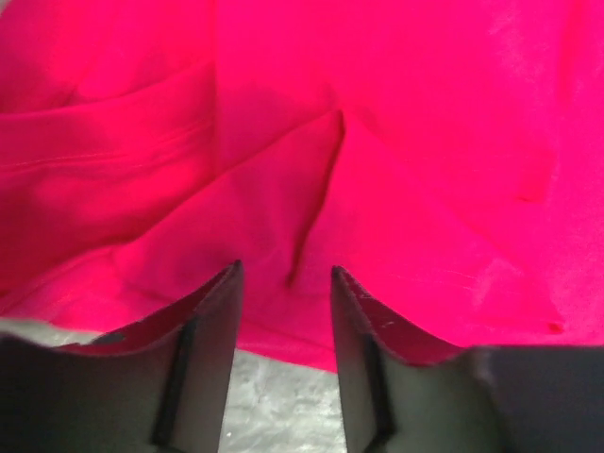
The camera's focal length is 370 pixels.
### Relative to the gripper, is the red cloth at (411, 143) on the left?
no

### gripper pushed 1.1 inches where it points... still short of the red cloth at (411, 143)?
yes

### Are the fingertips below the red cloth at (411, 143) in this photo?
yes

